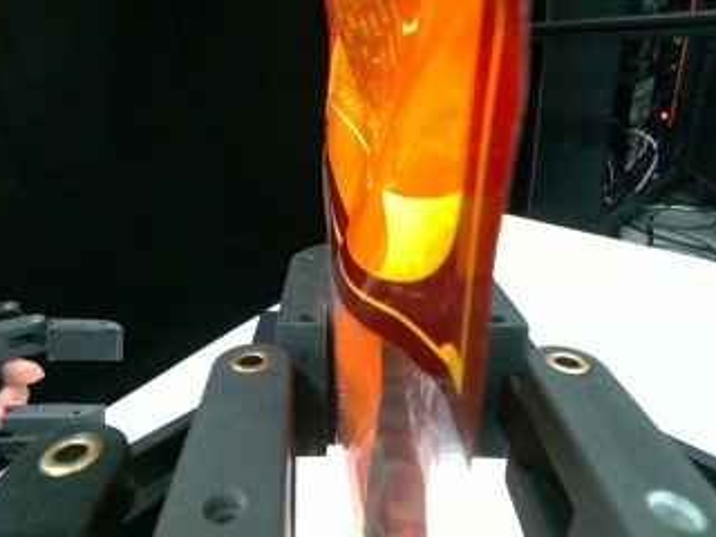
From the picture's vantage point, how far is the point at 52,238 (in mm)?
882

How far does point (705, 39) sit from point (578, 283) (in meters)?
1.597

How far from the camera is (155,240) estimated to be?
1.026 m

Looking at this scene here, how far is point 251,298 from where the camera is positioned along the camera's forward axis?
1.251 meters

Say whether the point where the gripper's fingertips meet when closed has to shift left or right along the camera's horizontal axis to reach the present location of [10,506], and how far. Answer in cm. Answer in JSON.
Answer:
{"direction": "left", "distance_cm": 4.0}

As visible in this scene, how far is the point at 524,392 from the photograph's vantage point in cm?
7.4

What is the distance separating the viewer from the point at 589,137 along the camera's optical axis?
4.602 ft

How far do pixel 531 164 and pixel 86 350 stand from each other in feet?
4.316

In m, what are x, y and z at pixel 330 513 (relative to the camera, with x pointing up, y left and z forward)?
(-0.137, 0.016, 0.271)

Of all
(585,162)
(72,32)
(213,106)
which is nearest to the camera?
(72,32)

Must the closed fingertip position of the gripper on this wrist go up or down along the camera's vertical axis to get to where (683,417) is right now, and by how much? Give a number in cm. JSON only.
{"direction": "down", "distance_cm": 8.1}

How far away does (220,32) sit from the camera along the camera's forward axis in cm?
101.5

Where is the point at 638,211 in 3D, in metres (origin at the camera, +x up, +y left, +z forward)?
(0.200, -0.982, 1.736)

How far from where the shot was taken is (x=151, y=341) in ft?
3.521

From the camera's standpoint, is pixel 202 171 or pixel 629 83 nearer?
pixel 202 171

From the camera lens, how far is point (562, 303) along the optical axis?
39.7cm

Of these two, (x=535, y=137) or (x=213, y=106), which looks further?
(x=535, y=137)

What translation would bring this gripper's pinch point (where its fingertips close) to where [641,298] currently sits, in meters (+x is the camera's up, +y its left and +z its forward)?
(-0.017, -0.216, 0.273)

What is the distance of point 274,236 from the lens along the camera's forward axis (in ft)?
4.113

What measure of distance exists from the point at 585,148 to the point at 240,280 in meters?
1.039

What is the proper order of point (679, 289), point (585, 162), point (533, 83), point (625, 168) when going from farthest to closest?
point (625, 168) → point (585, 162) → point (533, 83) → point (679, 289)

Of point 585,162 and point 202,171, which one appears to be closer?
point 202,171

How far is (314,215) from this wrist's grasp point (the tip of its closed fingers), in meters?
1.237

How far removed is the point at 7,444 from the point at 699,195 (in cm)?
204.1

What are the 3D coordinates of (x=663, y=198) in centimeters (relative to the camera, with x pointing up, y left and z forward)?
(25.4, -109.7, 178.4)

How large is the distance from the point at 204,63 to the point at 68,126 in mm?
307

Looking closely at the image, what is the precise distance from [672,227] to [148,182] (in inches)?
63.39
